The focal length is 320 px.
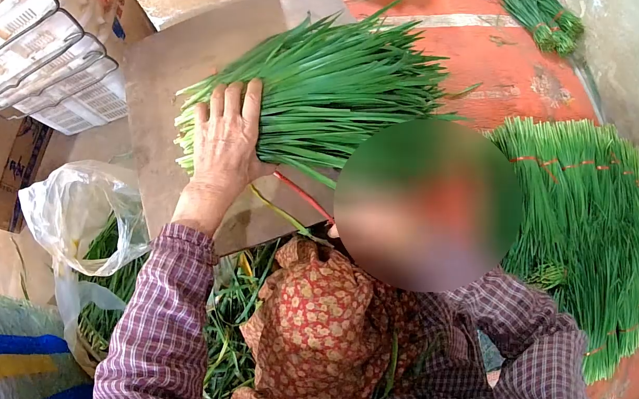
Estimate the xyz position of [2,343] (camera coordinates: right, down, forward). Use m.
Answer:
(-0.597, 0.302, 0.344)

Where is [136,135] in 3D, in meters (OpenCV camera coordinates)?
(-0.281, -0.100, 0.436)

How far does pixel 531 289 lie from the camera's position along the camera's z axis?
1.067 ft

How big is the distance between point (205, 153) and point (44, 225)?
29.0 cm

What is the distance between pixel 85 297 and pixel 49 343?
0.169 metres

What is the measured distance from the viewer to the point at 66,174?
352 millimetres

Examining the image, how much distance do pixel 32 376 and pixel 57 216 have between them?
362 millimetres

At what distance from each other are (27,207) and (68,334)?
377mm

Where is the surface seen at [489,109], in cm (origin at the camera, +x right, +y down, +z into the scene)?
(52.6, -26.0, 84.6)

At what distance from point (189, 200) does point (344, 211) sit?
0.514 feet

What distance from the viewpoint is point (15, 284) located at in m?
0.721

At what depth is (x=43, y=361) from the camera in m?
0.419

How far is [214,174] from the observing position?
0.324 metres

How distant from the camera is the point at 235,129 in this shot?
341 millimetres

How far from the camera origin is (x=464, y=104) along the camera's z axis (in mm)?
844

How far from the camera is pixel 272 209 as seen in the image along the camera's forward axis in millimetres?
421

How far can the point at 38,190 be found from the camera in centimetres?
32.4

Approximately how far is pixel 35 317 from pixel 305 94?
0.789 metres
